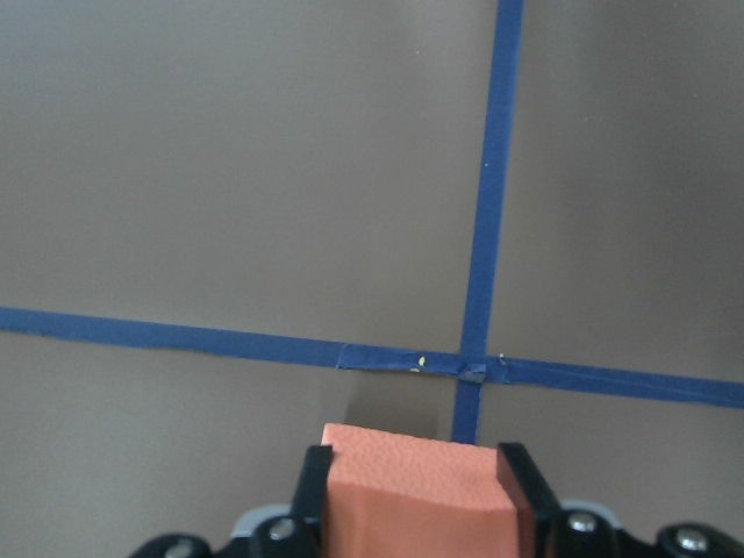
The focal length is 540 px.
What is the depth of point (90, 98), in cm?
20.2
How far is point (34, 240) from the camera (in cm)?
19.8
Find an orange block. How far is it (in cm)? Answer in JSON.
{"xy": [409, 496], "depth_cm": 12.7}
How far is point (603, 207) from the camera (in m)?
0.205
